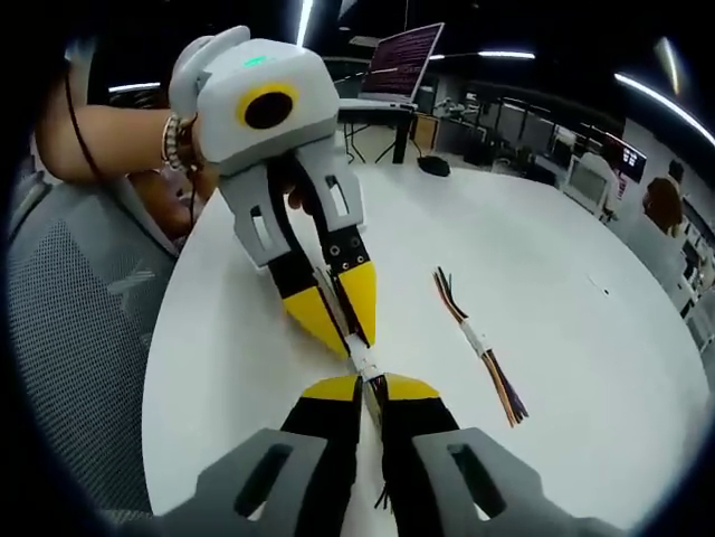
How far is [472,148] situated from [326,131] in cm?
487.3

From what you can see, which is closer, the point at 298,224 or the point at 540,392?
the point at 540,392

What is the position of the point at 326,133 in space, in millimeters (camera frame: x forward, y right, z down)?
(121, -23, -82)

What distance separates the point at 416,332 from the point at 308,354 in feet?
0.28

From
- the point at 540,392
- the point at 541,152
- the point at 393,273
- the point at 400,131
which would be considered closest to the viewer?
the point at 540,392

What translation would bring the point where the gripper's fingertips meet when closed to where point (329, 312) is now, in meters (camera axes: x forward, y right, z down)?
(0.001, -0.032, -0.033)

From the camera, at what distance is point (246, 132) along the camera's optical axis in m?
0.09

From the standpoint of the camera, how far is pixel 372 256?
0.809ft

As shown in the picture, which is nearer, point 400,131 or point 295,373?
point 295,373

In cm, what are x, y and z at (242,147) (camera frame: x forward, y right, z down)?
(9.7, -6.3, -6.4)

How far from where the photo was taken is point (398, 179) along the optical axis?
0.45 meters

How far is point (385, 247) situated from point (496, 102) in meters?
5.46

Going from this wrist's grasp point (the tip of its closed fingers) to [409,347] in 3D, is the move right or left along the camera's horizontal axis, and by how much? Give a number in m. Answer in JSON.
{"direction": "right", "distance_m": 0.022}

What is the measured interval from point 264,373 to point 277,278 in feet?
0.24

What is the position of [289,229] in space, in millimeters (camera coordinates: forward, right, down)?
(134, -45, -25)

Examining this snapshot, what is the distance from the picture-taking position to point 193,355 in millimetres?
140

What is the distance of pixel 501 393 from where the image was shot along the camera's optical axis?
138mm

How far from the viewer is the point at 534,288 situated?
23.1 cm

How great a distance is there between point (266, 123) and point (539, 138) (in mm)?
5462

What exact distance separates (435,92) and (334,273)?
18.116 feet

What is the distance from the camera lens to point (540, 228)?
364 millimetres

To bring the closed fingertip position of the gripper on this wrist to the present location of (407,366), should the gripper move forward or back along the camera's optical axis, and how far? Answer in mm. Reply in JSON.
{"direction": "forward", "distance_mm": 29}

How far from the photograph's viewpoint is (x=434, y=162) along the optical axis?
19.61 inches

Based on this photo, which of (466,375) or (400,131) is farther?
(400,131)

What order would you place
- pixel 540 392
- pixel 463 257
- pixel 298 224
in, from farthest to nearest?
pixel 298 224 → pixel 463 257 → pixel 540 392

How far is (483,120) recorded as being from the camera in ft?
12.24

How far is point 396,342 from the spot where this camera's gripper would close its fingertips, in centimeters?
4.5
